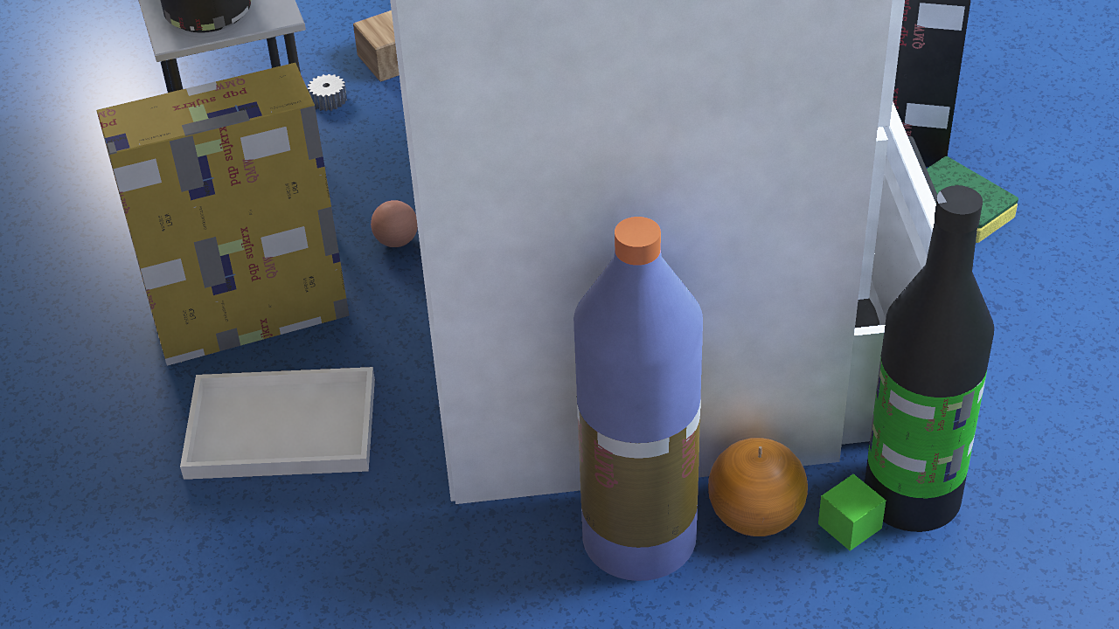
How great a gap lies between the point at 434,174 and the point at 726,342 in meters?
0.273

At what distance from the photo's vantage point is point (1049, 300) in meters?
1.517

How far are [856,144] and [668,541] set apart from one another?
32.9 centimetres

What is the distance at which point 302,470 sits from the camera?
1.399 m

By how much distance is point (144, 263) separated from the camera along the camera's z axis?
141.6 cm

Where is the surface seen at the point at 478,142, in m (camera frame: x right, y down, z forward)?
(-0.053, -0.112, 1.130)

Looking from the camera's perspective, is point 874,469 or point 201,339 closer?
point 874,469

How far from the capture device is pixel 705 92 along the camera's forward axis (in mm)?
1122

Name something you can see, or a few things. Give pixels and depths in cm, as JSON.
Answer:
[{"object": "box", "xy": [228, 210], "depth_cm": 141.1}]

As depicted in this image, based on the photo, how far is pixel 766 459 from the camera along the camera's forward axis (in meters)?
1.304

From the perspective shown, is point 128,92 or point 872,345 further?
point 128,92

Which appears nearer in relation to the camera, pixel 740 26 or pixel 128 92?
pixel 740 26

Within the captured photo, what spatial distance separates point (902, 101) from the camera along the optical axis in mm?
1608

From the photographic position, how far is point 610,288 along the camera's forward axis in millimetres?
1147

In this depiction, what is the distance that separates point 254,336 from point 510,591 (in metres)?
0.358

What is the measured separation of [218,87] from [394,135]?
344 mm

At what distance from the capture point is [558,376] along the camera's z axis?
1.288 meters

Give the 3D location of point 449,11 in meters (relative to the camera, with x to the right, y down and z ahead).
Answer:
(-0.067, -0.184, 1.059)
